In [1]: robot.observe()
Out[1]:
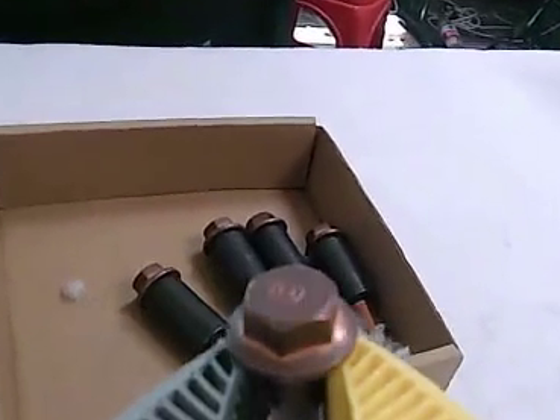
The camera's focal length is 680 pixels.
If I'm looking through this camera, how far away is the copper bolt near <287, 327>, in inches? 4.4 inches
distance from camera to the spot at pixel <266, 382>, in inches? 4.5 inches
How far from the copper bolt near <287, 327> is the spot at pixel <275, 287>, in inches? 0.4 inches
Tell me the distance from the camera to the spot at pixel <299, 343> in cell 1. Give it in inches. 4.5 inches
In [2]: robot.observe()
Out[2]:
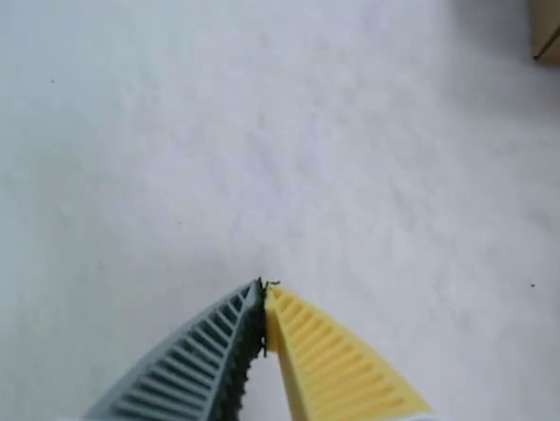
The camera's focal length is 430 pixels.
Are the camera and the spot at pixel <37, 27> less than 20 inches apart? yes
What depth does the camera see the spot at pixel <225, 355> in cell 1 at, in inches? 4.6 inches
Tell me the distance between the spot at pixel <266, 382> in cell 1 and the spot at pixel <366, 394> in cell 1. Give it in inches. 0.7 inches
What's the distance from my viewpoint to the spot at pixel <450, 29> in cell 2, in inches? 7.6 inches
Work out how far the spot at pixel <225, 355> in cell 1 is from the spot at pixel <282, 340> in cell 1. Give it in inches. 0.4 inches
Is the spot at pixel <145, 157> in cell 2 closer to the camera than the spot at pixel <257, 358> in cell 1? no
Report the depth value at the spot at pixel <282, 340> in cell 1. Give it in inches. 4.5 inches
